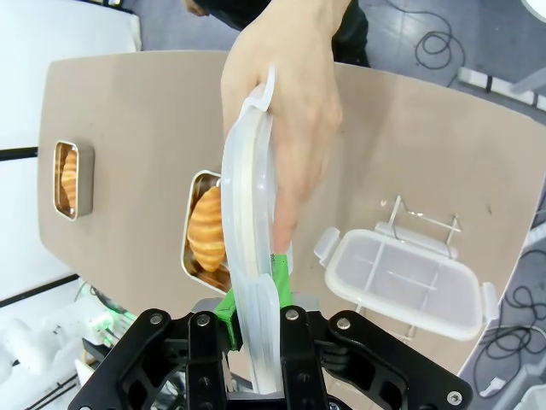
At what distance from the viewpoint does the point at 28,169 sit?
1117mm

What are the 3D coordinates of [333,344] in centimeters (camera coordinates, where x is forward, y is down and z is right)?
(9.9, 4.5, 2.0)

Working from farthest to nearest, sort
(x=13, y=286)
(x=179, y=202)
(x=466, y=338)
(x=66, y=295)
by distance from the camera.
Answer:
(x=66, y=295) > (x=13, y=286) > (x=179, y=202) > (x=466, y=338)

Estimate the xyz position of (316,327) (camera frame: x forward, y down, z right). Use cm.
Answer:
(10.6, 4.2, 1.6)

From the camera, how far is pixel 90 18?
1199 millimetres

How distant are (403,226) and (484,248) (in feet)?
0.417

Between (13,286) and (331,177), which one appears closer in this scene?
(331,177)

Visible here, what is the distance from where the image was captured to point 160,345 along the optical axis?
0.101 meters

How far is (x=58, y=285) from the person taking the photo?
157.4 centimetres

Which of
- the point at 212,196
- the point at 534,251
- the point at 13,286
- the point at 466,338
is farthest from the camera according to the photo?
the point at 13,286

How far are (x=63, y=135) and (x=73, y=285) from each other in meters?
1.438

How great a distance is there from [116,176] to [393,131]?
1.821 ft

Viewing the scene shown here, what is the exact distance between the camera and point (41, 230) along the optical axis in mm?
831

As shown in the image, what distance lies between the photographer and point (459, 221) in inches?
14.82

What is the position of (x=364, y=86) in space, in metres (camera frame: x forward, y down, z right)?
(0.397, -0.174, 0.126)

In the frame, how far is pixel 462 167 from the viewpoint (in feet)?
1.192

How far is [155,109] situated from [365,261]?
0.462 m

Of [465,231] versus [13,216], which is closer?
[465,231]

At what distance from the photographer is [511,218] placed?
344mm

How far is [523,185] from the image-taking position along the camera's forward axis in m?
0.329

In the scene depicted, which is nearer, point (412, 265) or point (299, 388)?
point (299, 388)

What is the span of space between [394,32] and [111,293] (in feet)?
4.580

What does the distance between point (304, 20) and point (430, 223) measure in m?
0.324
